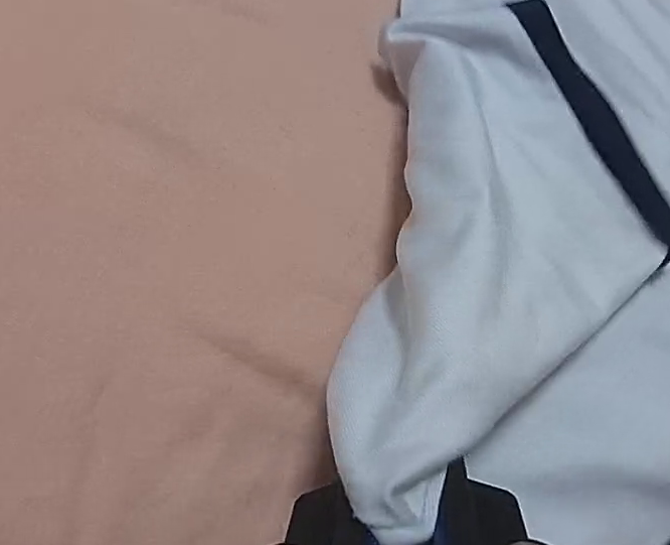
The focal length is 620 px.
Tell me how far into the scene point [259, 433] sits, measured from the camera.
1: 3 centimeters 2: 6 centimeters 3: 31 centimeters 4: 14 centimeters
4
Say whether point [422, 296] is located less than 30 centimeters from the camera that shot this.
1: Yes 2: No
1
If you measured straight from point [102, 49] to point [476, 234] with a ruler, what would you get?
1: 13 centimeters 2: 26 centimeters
1
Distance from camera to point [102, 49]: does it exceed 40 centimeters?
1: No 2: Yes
1
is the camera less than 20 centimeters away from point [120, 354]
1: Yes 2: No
1
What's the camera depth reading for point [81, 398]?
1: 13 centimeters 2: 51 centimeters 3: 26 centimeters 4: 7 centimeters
1
